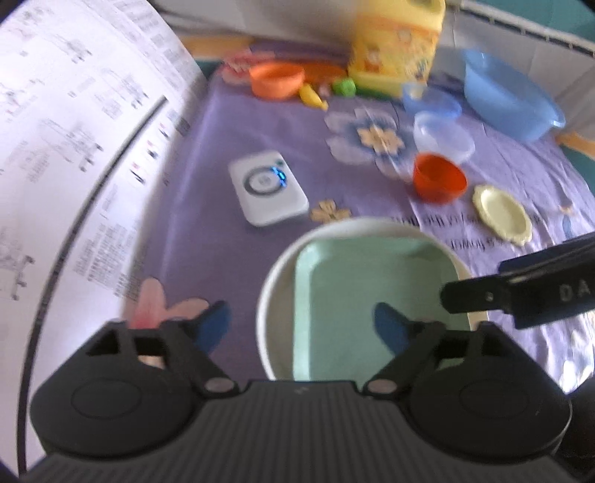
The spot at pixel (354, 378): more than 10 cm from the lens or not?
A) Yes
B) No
A

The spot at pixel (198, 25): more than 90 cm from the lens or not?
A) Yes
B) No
B

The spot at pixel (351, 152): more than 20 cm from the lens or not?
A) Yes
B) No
A

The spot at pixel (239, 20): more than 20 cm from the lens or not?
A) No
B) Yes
B

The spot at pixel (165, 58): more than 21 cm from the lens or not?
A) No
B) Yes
B

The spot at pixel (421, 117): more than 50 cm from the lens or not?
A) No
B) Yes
A

